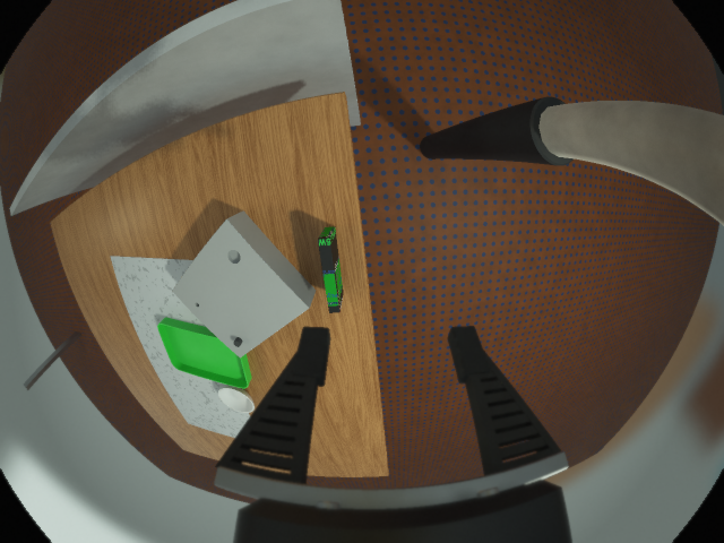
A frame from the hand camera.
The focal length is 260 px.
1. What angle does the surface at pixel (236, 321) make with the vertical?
90 degrees
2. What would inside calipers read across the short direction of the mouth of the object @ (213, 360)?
11 cm
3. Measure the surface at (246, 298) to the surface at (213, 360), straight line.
21 cm
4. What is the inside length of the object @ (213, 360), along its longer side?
17 cm
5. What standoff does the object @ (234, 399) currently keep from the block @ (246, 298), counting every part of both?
12 cm
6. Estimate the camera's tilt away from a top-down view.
24 degrees
